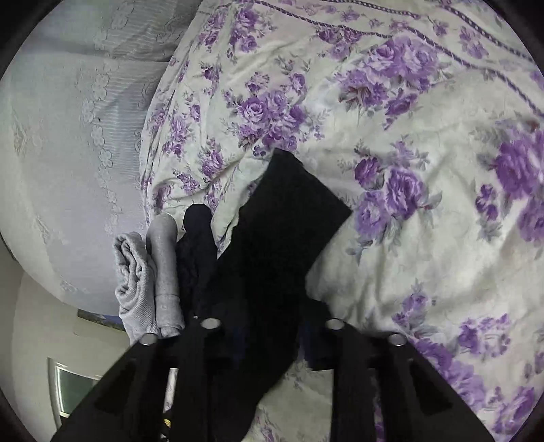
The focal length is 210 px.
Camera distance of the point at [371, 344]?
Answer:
~6.5 cm
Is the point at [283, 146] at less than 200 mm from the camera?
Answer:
yes
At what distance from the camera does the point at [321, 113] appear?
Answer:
~11.7 cm
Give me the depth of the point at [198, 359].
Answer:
~5.8 cm
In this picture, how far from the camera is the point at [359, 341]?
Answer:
~6.7 cm
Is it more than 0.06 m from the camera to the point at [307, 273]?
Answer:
yes
